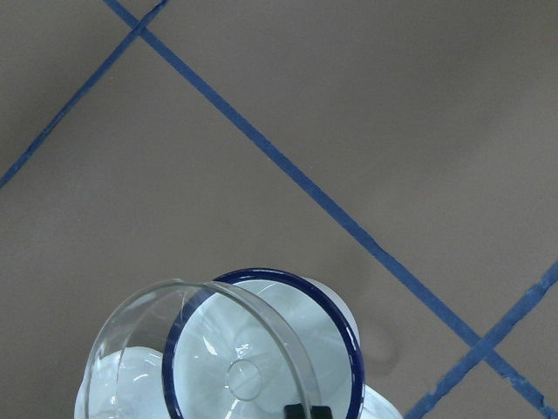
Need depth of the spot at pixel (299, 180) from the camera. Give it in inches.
12.9 inches.

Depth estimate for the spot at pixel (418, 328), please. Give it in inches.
11.4 inches.

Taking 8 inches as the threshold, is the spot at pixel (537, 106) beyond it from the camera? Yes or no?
Yes.

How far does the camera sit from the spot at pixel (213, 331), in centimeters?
21.2 centimeters.

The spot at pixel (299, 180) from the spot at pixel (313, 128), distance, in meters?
0.044 meters.

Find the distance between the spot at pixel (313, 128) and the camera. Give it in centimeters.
32.9 centimeters.

